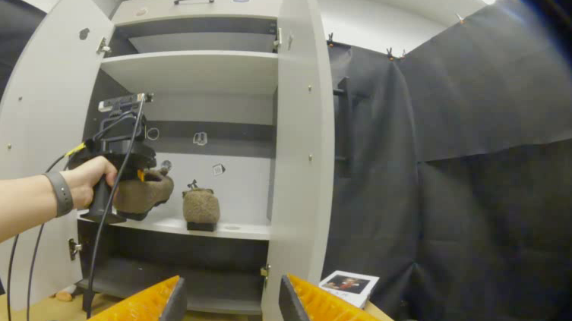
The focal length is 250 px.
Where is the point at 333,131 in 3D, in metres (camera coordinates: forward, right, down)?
(0.256, 0.051, -0.035)

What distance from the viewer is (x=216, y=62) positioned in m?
0.55

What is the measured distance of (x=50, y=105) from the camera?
292 millimetres

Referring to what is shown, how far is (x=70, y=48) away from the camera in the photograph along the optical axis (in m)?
0.31

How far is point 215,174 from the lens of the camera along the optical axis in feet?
2.37

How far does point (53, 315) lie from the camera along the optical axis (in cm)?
24.8

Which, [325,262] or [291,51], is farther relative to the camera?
[325,262]

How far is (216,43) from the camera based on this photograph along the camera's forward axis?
679 millimetres

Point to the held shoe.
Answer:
(143, 194)

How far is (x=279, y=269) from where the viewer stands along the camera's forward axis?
35.0 cm

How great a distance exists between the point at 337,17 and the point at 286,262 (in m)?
1.55

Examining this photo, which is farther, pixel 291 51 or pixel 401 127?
pixel 401 127

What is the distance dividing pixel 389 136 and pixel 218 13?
3.149 ft

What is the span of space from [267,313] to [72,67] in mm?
707

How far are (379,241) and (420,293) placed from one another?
1.349 ft

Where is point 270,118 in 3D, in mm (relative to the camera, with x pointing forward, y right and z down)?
(774, -45, -153)

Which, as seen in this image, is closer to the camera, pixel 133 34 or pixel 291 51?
pixel 291 51

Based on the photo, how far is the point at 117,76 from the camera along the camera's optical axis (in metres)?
0.54

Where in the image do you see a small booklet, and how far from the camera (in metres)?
[347,283], 0.670 metres
